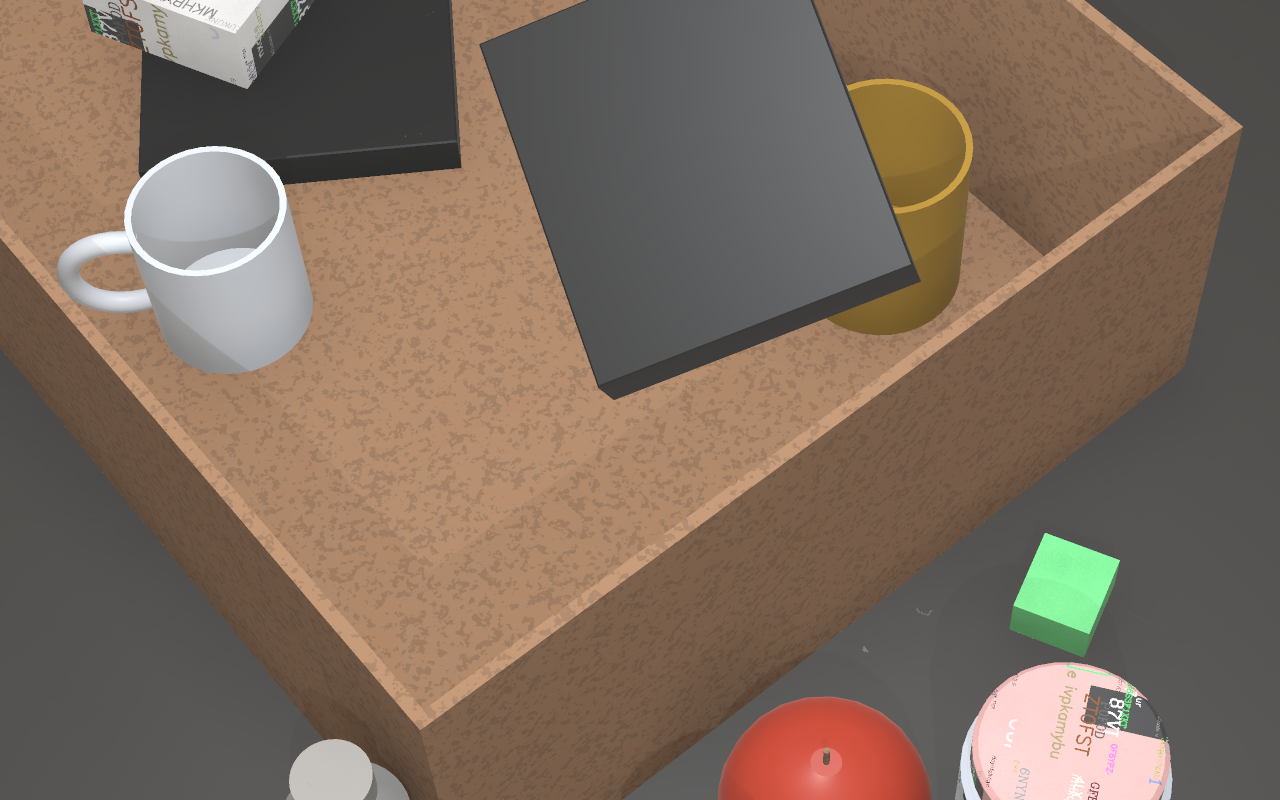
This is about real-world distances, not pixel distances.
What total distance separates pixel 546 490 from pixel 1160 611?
26.8cm

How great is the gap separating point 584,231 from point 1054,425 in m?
0.21

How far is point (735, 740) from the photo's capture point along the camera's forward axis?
1.04 metres

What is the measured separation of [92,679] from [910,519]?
0.35 m

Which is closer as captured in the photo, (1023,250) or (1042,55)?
(1042,55)

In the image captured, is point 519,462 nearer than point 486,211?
Yes

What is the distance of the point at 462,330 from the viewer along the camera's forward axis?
3.791 feet

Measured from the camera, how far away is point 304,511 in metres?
1.11

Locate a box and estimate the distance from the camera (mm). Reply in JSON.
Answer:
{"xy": [695, 177], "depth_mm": 1054}

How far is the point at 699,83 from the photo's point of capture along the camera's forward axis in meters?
1.06

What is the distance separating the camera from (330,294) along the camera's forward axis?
1.17 meters

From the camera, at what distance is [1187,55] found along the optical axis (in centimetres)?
122.9

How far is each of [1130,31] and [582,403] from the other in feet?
1.11

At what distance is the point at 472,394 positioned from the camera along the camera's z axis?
1.14 meters

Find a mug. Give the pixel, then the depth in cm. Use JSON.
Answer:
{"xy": [207, 232], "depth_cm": 116.8}

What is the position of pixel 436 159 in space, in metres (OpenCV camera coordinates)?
(-0.096, -0.114, 1.199)

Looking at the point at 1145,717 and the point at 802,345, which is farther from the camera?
the point at 802,345

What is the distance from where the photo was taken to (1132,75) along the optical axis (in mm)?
1020

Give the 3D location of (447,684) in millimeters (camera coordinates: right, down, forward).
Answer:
(-80, 119, 1058)
